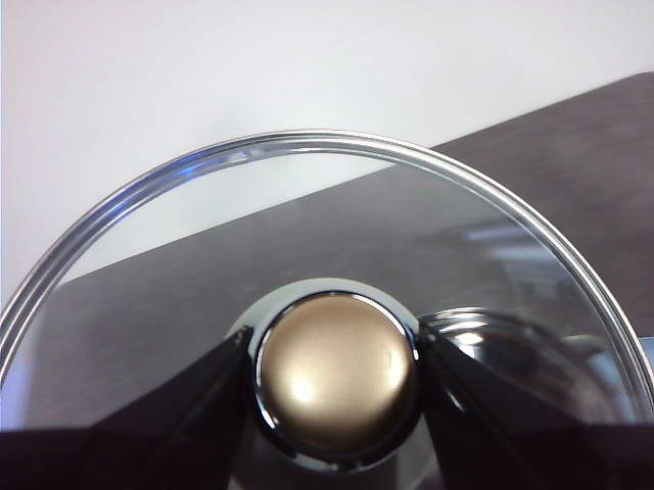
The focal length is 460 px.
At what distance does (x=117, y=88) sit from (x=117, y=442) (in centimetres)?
75.3

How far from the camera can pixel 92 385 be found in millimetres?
677

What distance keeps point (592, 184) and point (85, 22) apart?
84.5cm

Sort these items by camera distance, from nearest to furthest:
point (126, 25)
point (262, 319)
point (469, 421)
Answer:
1. point (469, 421)
2. point (262, 319)
3. point (126, 25)

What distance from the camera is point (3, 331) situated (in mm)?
148

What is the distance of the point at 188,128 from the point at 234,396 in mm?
733

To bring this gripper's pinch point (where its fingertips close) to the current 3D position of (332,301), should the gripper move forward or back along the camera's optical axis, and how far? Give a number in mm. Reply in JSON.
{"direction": "back", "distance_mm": 24}

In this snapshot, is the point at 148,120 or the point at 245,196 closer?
the point at 148,120

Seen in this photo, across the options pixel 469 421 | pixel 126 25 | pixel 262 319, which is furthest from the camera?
pixel 126 25

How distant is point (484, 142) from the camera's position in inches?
38.42

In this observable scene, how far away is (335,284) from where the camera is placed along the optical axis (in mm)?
113

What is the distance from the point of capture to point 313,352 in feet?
0.34

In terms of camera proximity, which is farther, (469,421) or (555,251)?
(555,251)

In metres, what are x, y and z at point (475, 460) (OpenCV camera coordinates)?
(0.026, 0.040, 0.087)

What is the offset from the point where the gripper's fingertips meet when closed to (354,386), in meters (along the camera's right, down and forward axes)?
(0.004, 0.003, -0.033)

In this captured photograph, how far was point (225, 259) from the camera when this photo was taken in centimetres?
83.5

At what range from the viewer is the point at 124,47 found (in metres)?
0.68

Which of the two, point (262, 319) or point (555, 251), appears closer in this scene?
point (262, 319)

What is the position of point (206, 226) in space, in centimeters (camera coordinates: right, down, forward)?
(-24.6, -3.8, 89.3)

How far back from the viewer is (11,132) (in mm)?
692

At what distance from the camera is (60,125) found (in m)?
0.71

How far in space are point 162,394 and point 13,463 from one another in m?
0.04

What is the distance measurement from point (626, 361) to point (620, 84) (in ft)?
3.74

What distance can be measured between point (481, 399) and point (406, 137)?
878mm

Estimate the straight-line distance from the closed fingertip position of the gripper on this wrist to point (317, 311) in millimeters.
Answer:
28

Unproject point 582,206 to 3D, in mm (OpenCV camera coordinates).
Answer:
(417, -66, 784)

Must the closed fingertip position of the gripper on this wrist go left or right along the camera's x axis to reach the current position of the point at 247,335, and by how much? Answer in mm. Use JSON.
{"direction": "left", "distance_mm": 22}
